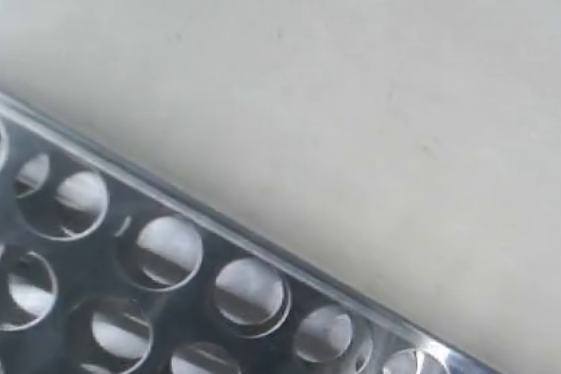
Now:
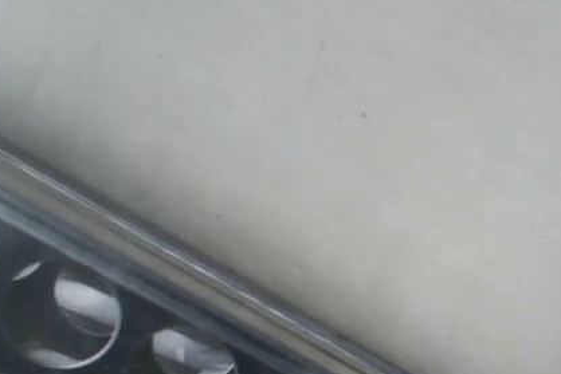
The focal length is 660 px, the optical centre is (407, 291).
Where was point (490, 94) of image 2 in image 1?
[528, 130]
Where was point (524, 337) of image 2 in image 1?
out of view
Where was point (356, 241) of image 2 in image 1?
[423, 252]
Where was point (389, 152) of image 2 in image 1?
[449, 179]
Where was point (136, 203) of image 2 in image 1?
[250, 226]
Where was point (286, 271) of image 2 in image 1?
[368, 278]
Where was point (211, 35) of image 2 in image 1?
[308, 92]
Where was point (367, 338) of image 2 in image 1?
[434, 332]
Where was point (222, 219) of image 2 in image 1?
[317, 237]
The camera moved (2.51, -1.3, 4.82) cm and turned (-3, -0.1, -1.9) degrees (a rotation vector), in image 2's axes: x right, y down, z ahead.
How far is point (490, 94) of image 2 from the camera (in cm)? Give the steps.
Match in image 1: (528, 130)
Lens distortion: small
Without the rotation = (528, 130) rotated by (3, 0.1, 1.9) degrees = (537, 97)
Shift in x = 537 - 490 = 47 px
Pixels from centre = 537 - 407 = 130 px
Depth = (focal length × move right - pixels from centre × move ahead) / shift = (660 × 2.51 - 130 × 4.82) / 47 = (1656.6 - 626.6) / 47 = 1030 / 47 = 21.9 cm
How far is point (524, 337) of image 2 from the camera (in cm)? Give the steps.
Match in image 1: out of view, so can't triangulate
Depth ≈ 23.6 cm
